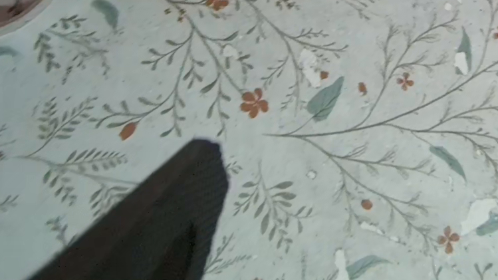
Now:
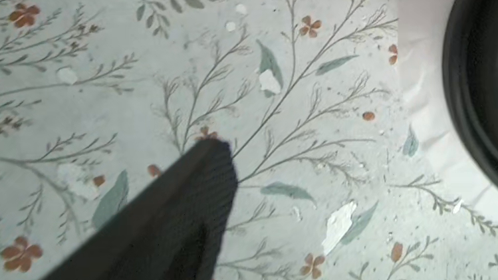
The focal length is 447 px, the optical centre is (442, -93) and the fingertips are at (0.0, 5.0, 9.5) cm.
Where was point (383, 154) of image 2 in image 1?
out of view
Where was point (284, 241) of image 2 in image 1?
[434, 203]
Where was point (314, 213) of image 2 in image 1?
[463, 191]
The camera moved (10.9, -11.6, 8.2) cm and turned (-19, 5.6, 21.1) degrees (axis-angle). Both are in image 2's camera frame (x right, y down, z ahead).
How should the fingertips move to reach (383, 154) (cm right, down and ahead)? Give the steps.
Match in image 1: out of view, so can't triangulate
Depth ≈ 29.6 cm
Right of the camera ≈ -3.9 cm
Down from the camera ≈ 15.3 cm
From the fingertips = (right, down, depth) - fingertips = (-3.9, 15.3, 29.6) - (0.0, 5.0, 9.5) = (-3.9, 10.3, 20.1) cm
Between the fingers? no
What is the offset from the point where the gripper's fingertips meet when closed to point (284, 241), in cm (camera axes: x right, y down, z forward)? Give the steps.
Match in image 1: (434, 203)
Lens distortion: small
Corrected for the turn = (434, 203) rotated by (19, -5.6, -21.1) degrees = (462, 18)
Parallax in y = 18 - 241 = -223 px
Pixels from centre = 18 - (-93) = 111 px
Depth = (focal length · move down - pixels from centre · move ahead) / parallax = (447 · (-11.6) - 111 · 8.2) / (-223) = (-5185.2 - 910.2) / (-223) = -6095.4 / (-223) = 27.3 cm
Right of the camera ≈ -9.6 cm
Down from the camera ≈ 19.1 cm
From the fingertips = (right, down, depth) - fingertips = (-9.6, 19.1, 27.3) - (0.0, 5.0, 9.5) = (-9.6, 14.1, 17.8) cm
Between the fingers? no
